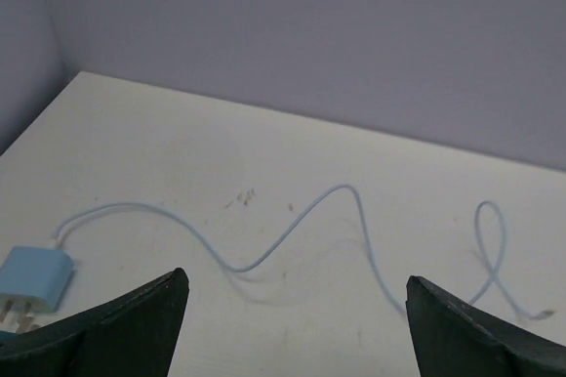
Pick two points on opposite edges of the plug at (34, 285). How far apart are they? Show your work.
Actual size ≈ 4.8 cm
Opposite edges: (33, 310), (38, 247)
Apparent size = √((38 − 33)² + (310 − 247)²) = 63 px
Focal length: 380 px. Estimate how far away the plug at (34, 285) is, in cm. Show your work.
Distance = focal length × actual size ÷ apparent size = 380 × 4.8 ÷ 63 = 29.0 cm
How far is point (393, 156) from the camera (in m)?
0.51
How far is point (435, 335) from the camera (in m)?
0.11
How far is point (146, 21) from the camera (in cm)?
44.3
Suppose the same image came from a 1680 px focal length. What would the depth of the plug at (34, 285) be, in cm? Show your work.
Distance = focal length × actual size ÷ apparent size = 1680 × 4.8 ÷ 63 = 128.0 cm
